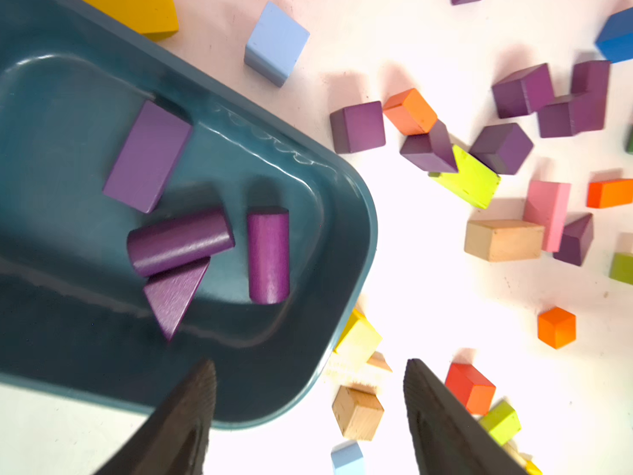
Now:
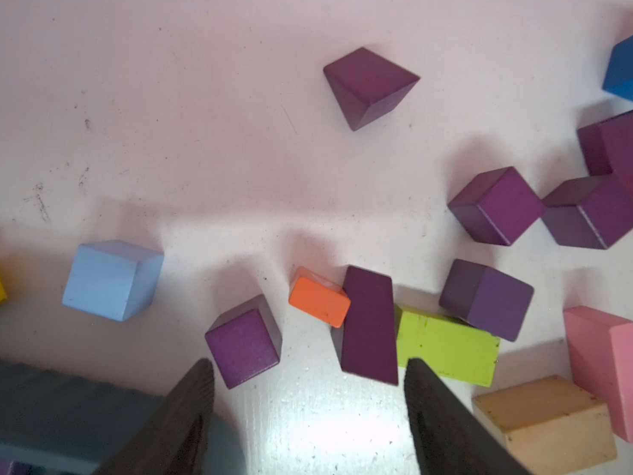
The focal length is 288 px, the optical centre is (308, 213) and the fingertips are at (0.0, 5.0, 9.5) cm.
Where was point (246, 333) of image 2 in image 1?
[370, 117]
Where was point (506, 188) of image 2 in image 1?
[540, 76]
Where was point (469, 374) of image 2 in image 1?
[478, 197]
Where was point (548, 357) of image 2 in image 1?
[512, 208]
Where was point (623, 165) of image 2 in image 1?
[593, 91]
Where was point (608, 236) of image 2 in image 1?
[576, 128]
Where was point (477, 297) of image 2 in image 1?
[505, 141]
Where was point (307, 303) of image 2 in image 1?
[413, 109]
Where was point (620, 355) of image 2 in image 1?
[559, 202]
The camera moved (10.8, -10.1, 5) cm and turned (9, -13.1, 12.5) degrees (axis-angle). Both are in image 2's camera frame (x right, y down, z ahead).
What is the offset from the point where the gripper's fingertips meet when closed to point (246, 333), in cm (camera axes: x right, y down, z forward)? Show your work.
Same point in image 1: (370, 117)
Lens distortion: small, but non-square pixels can throw off triangulation
Estimated depth ≈ 14.4 cm
Right of the camera ≈ -3.1 cm
Down from the camera ≈ 5.6 cm
From the fingertips = (right, down, depth) - fingertips = (-3.1, 5.6, 14.4) - (0.0, 5.0, 9.5) = (-3.1, 0.6, 4.9) cm
Would the fingertips close on that exact spot? no
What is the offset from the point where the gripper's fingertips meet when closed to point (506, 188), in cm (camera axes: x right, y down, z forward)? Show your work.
Same point in image 1: (540, 76)
Lens distortion: small
With the camera's turn undone = (540, 76) rotated by (-9, 13.1, -12.5) degrees = (607, 44)
Shift in y = 44 - 188 = -144 px
Pixels from centre = 44 - 213 = -169 px
Depth = (focal length * move down - pixels from centre * move ahead) / shift = (288 * (-10.1) - (-169) * 5) / (-144) = (-2908.8 - (-845)) / (-144) = -2063.8 / (-144) = 14.3 cm
Right of the camera = (x - centre x) * depth / focal length = (506 - 308) * 14.3 / 288 = 9.8 cm
Down from the camera = (y - centre y) * depth / focal length = (188 - 213) * 14.3 / 288 = -1.2 cm
From the fingertips = (right, down, depth) - fingertips = (9.8, -1.2, 14.3) - (0.0, 5.0, 9.5) = (9.8, -6.2, 4.8) cm
Would the fingertips close on that exact spot? no
